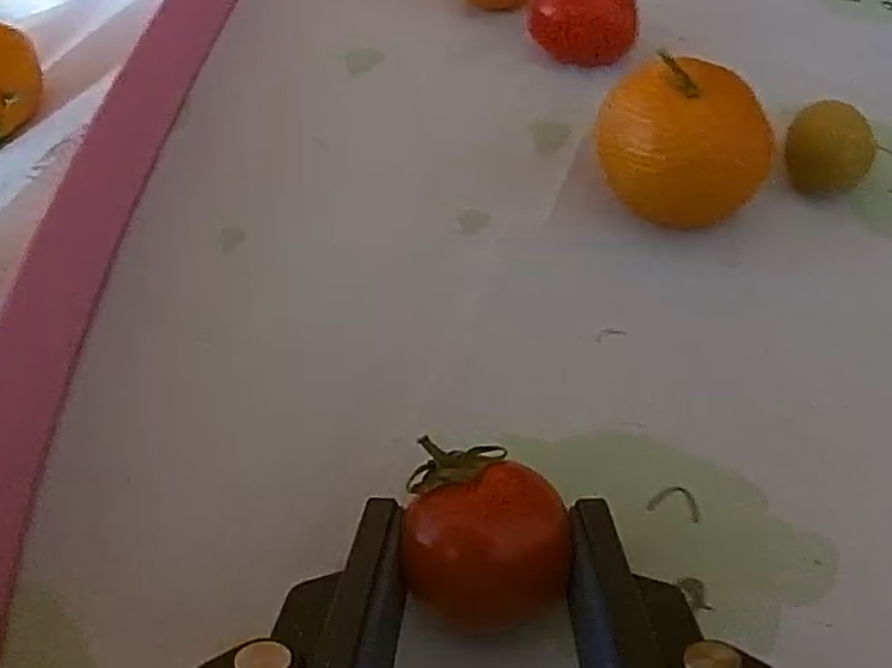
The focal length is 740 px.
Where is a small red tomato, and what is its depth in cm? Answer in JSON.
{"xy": [483, 533], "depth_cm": 10.6}
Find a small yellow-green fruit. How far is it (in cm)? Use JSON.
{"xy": [829, 139], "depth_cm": 16.0}
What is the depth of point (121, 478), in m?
0.143
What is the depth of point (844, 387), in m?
0.143
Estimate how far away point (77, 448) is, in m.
0.147
